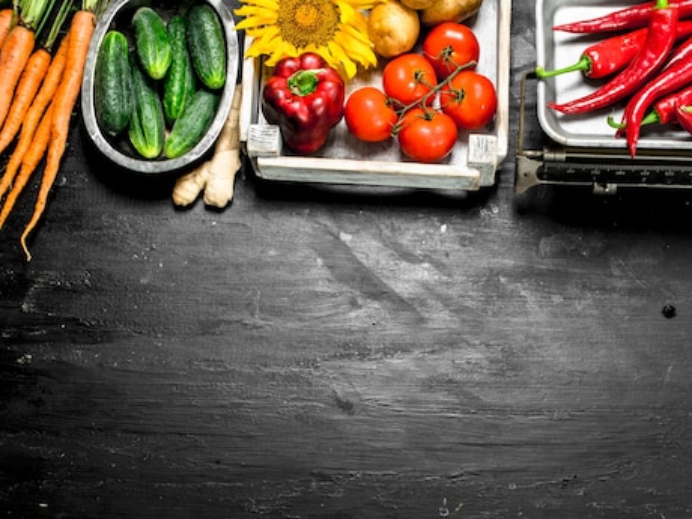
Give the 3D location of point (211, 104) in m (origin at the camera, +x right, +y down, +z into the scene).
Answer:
(-0.24, -0.28, 2.21)

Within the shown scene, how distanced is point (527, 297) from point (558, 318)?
2.7 inches

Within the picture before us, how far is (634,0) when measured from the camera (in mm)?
2117

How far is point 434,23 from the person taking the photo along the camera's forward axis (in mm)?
2135

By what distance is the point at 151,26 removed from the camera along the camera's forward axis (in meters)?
2.20

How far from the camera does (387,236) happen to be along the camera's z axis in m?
2.24

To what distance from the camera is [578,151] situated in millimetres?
2021

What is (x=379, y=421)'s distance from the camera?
219cm

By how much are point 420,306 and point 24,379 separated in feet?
2.43

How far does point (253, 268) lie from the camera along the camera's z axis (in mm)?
2258

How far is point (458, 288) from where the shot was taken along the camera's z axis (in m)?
2.22

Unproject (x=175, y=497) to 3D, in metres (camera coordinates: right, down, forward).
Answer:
(-0.31, 0.43, 2.19)

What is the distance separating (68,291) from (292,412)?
0.48 m

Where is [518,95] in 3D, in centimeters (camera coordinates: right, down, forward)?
(32, -31, 226)

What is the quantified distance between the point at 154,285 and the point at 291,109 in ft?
1.51

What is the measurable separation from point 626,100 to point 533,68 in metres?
0.25

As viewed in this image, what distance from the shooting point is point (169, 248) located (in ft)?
7.45

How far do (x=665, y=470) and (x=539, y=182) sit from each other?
0.56m
